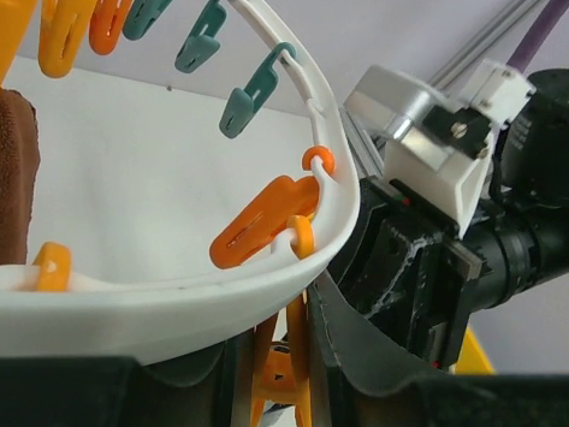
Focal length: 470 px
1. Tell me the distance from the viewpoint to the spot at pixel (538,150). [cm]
23.5
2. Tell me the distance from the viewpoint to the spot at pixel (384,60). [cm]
90.2
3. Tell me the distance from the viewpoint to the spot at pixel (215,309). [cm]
9.0
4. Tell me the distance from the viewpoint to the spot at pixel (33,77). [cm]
61.1
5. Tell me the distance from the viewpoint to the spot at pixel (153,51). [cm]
69.8
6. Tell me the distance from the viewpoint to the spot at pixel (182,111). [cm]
74.8
